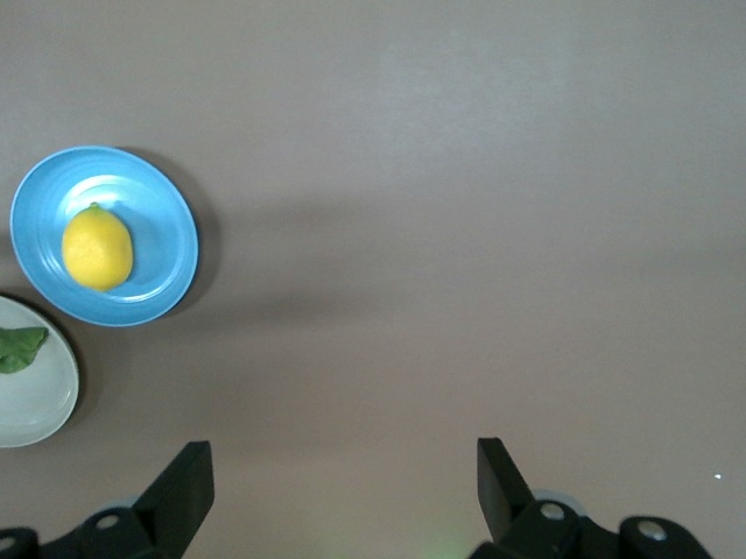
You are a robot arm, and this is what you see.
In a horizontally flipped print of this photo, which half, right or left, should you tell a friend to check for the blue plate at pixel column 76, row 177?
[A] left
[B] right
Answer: [B]
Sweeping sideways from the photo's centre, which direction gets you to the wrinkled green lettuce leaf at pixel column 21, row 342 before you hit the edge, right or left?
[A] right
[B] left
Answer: [B]
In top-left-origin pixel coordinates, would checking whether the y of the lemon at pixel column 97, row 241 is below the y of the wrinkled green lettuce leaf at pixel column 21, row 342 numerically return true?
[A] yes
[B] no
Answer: [A]
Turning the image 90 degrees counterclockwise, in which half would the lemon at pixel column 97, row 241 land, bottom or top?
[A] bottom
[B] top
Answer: [A]
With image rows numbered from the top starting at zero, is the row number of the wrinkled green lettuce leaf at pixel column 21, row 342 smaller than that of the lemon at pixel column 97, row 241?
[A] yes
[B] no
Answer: [B]
